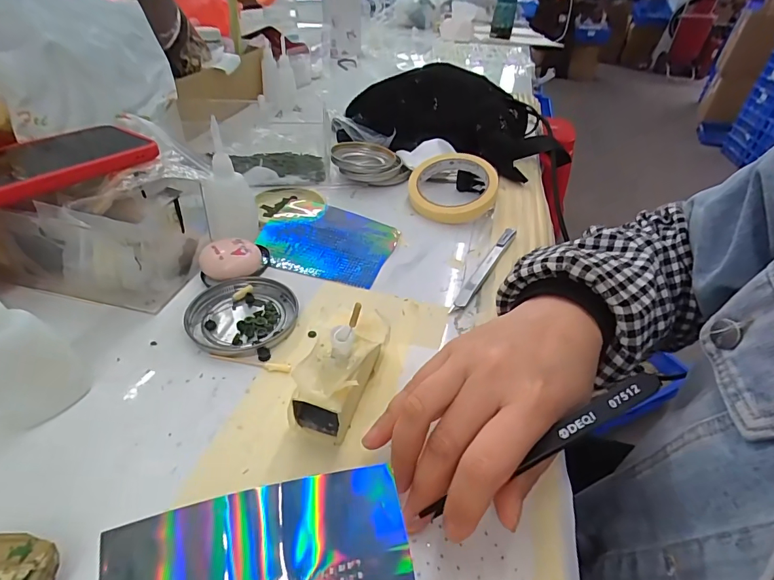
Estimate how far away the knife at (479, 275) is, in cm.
37.8
